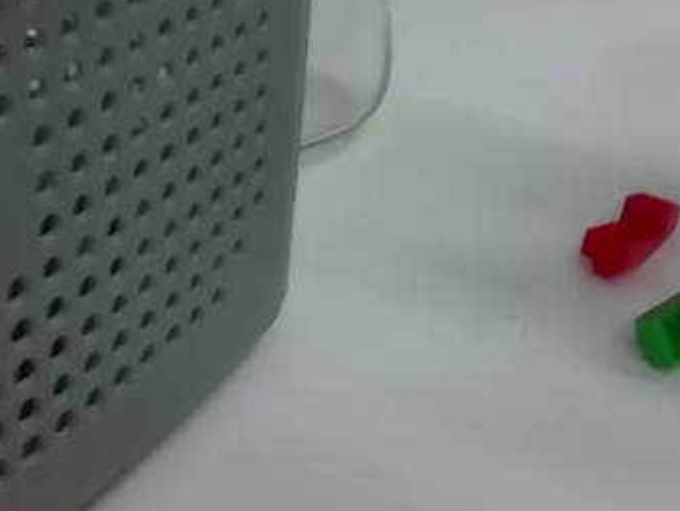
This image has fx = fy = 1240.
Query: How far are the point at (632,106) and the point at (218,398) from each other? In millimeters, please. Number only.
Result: 267
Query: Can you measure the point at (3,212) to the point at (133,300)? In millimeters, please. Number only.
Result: 56
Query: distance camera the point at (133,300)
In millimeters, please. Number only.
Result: 291
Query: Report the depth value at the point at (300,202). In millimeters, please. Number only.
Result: 457
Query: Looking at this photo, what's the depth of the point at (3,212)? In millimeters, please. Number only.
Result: 241
